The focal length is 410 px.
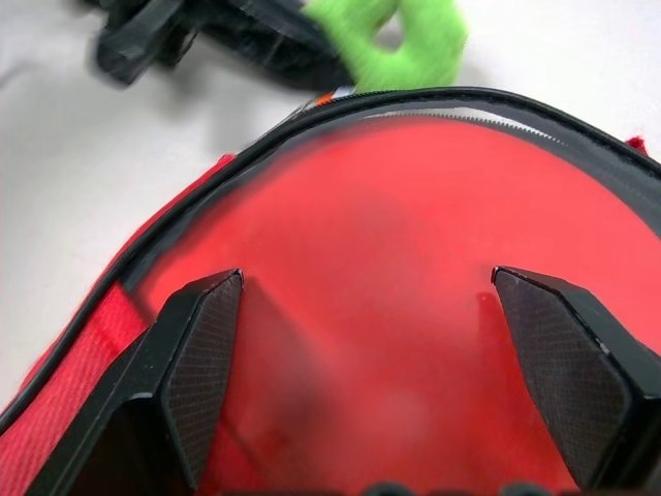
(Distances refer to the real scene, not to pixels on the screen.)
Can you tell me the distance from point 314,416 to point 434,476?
0.091ft

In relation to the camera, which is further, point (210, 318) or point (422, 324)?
point (422, 324)

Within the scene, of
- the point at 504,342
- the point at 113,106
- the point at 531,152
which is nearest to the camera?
the point at 504,342

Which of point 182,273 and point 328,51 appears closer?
point 182,273

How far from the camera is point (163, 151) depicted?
0.542 feet

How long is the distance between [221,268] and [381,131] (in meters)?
0.07

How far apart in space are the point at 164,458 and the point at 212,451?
23 millimetres

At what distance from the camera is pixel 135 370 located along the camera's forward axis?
6.2 cm

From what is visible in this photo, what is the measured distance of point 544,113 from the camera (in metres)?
0.16

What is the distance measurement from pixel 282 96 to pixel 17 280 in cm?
12.1

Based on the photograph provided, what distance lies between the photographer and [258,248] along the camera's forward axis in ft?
0.37

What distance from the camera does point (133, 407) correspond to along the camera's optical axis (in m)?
0.06

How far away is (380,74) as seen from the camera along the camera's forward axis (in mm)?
163

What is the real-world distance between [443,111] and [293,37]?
65 mm

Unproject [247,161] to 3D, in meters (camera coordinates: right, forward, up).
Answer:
(-0.024, 0.127, 0.027)

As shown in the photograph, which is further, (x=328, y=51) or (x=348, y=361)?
(x=328, y=51)

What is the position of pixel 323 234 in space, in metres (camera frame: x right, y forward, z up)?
(0.000, 0.115, 0.004)

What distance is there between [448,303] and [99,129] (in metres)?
0.15

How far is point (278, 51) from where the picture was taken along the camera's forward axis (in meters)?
0.17

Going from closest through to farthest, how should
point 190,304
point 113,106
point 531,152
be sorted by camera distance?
1. point 190,304
2. point 531,152
3. point 113,106

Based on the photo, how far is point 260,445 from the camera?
3.41 inches

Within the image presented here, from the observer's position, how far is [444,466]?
0.08 m

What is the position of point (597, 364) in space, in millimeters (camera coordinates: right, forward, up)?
(44, 65, -19)
